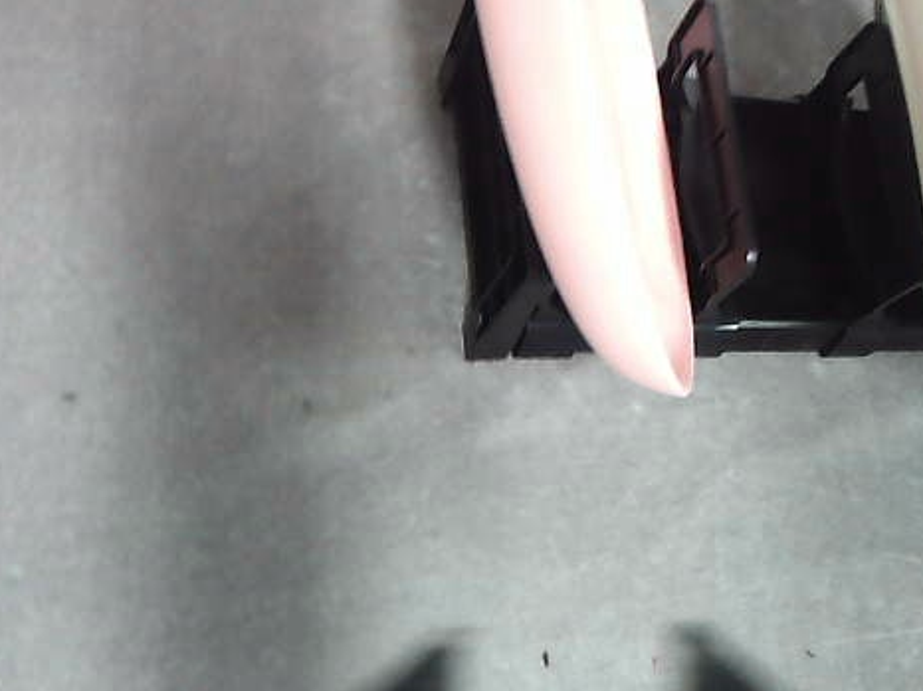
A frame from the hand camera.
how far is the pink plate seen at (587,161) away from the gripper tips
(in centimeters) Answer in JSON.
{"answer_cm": 14.5}

